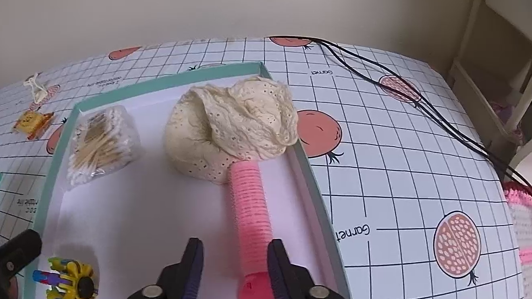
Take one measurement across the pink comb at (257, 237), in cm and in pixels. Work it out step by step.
True size ≈ 2.1 cm
Edge pixels: (238, 239), (272, 237)
Size in the image = √((272 - 238)² + (239 - 237)²) = 34 px
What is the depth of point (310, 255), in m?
0.162
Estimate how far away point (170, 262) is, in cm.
16.8
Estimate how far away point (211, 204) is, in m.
0.192
